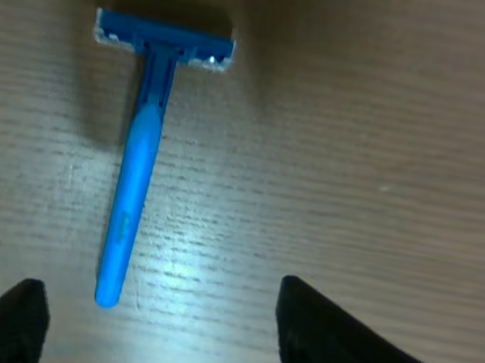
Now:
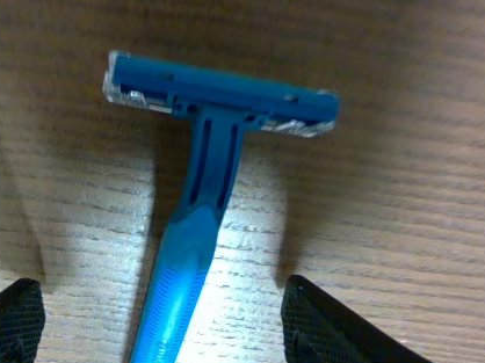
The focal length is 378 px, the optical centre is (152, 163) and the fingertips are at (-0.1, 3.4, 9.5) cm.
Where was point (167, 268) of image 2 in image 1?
[130, 149]
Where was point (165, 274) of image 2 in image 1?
[128, 154]
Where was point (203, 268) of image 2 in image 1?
[153, 148]
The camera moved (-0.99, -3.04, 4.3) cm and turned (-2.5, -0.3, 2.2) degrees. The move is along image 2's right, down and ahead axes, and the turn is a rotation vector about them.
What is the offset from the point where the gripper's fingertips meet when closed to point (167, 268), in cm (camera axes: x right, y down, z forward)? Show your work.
Same point in image 1: (130, 149)
Lens distortion: small
With the camera's turn undone = (130, 149) rotated by (2.5, 0.3, -2.2) degrees = (131, 133)
Parallax in y = 133 - 268 = -135 px
Pixels from centre = 133 - 163 = -30 px
Depth = (focal length * move down - pixels from centre * move ahead) / parallax = (378 * (-3.04) - (-30) * 4.3) / (-135) = (-1149.12 - (-129)) / (-135) = -1020.12 / (-135) = 7.6 cm
Right of the camera = (x - centre x) * depth / focal length = (167 - 152) * 7.6 / 378 = 0.3 cm
Down from the camera = (y - centre y) * depth / focal length = (268 - 163) * 7.6 / 378 = 2.1 cm
Offset = (right, down, depth) - fingertips = (0.3, 2.1, 7.6) - (-0.1, 3.4, 9.5) = (0.4, -1.3, -1.9) cm
Between the fingers? no
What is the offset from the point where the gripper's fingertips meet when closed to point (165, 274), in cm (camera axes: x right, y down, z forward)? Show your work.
Same point in image 1: (128, 154)
Lens distortion: small
With the camera's turn undone = (128, 154) rotated by (2.5, 0.3, -2.2) degrees = (129, 138)
Parallax in y = 138 - 274 = -136 px
Pixels from centre = 138 - 163 = -25 px
Depth = (focal length * move down - pixels from centre * move ahead) / parallax = (378 * (-3.04) - (-25) * 4.3) / (-136) = (-1149.12 - (-107.5)) / (-136) = -1041.62 / (-136) = 7.7 cm
Right of the camera = (x - centre x) * depth / focal length = (165 - 152) * 7.7 / 378 = 0.3 cm
Down from the camera = (y - centre y) * depth / focal length = (274 - 163) * 7.7 / 378 = 2.3 cm
Offset = (right, down, depth) - fingertips = (0.3, 2.3, 7.7) - (-0.1, 3.4, 9.5) = (0.4, -1.1, -1.8) cm
Between the fingers? no
